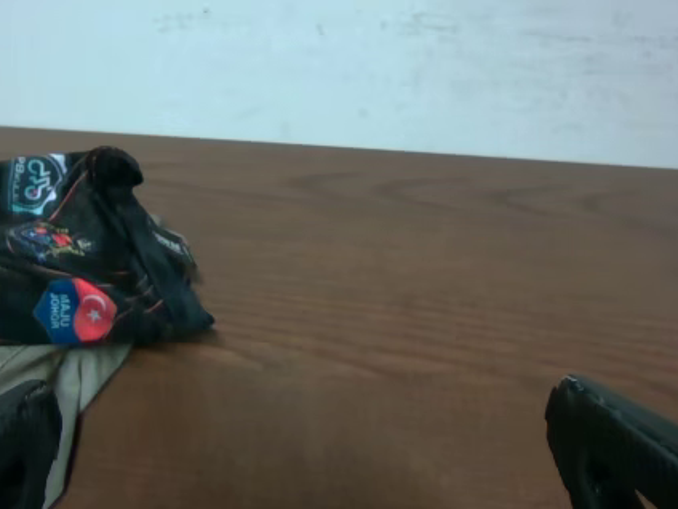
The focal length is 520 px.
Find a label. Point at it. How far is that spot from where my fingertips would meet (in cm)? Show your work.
Where the fingertips would meet: at (301, 406), depth ≈ 9.5 cm
Label: at (75, 309), depth ≈ 26.5 cm
Forward = object depth - fingertip depth = 26.5 - 9.5 = 17.0 cm
Right of the fingertips ≈ -11.7 cm
Down from the fingertips ≈ 1.1 cm
Total distance = sqrt(forward^2 + right^2 + down^2) = sqrt(17.0^2 + (-11.7)^2 + 1.1^2) = 20.7 cm
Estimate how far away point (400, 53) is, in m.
0.55
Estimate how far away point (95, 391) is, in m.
0.30
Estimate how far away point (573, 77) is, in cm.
54.6
